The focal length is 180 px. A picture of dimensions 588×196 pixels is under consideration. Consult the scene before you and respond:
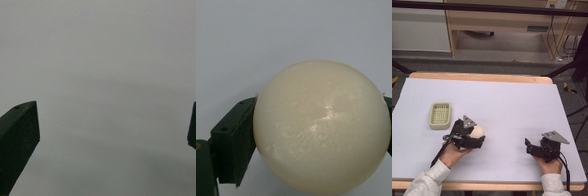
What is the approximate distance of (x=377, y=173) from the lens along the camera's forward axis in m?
0.139

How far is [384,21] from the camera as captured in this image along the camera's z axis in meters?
0.225

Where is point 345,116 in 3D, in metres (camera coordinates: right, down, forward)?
(0.019, 0.007, 0.064)

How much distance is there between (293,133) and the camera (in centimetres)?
6.2

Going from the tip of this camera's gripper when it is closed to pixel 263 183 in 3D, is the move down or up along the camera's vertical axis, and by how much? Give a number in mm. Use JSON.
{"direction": "down", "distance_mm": 58}

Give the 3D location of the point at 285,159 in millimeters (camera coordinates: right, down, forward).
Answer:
(-3, 21, 60)

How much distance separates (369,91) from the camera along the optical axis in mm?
71

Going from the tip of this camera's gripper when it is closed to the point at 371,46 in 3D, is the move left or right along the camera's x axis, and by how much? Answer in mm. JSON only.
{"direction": "right", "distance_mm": 77}

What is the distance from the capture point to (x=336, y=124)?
0.063 metres

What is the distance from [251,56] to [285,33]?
0.169ft

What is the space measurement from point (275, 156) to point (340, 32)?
0.195m

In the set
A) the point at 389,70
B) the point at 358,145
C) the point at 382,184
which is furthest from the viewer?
the point at 389,70

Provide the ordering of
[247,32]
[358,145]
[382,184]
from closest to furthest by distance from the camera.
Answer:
[358,145] → [382,184] → [247,32]

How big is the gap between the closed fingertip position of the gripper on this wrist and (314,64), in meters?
0.043

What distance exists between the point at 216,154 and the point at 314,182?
37 millimetres

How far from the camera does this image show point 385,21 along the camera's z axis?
0.225 meters

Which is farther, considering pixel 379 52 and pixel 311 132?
pixel 379 52

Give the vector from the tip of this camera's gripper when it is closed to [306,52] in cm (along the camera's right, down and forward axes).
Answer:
(0.1, -5.9, 8.6)

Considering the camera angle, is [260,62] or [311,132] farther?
[260,62]

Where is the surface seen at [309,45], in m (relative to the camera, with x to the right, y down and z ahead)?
(0.018, -0.061, 0.205)

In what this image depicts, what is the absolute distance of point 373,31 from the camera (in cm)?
21.6

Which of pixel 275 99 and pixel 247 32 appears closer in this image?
pixel 275 99

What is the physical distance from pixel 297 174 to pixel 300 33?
0.185 metres

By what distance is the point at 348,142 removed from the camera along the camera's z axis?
0.200 ft

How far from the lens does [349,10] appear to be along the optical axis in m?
0.235

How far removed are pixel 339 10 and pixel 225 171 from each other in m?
0.238
